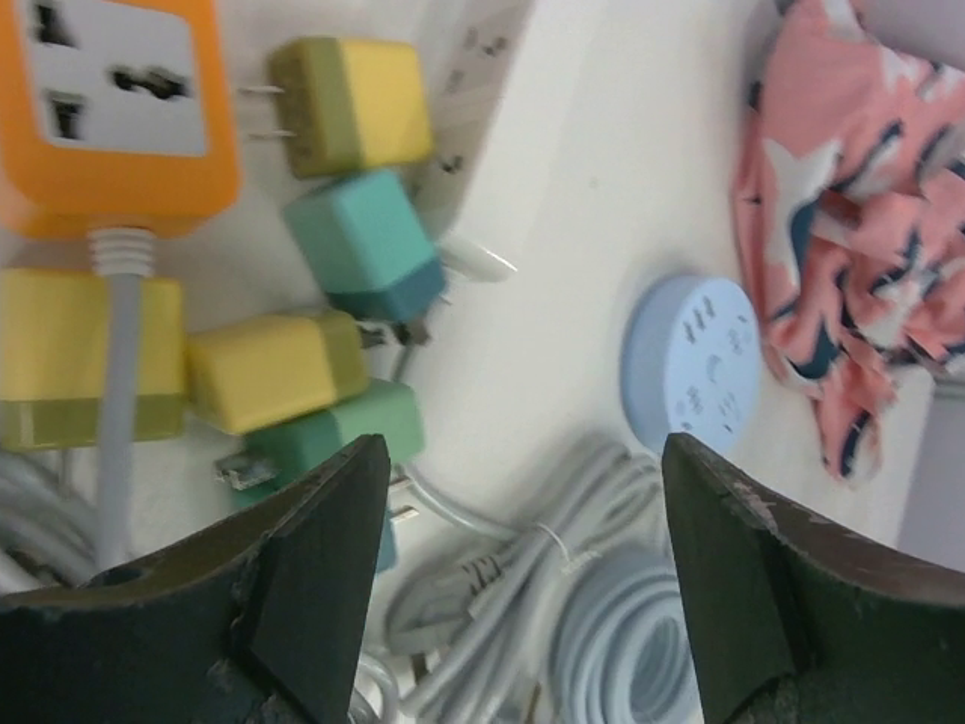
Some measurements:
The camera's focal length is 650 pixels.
Q: If a grasp were aimed at the exact centre of this view, on which side of the gripper would the round pale blue socket be, left or right?
A: right
Q: If you ran np.fliplr on the photo, which side would the round pale blue socket appear on, right or left?
A: left
Q: Suppose you stand behind the camera facing the same way. Which shoulder, right or left, is the cloth near [888, 139] closer to?
A: right
